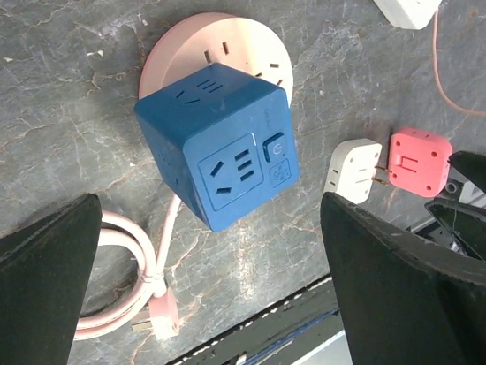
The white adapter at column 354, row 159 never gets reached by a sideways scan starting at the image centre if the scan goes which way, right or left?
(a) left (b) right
(a) left
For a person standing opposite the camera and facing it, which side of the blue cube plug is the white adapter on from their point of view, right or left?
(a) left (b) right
(a) left
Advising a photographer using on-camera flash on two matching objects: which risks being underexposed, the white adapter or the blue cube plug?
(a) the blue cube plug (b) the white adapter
(b) the white adapter
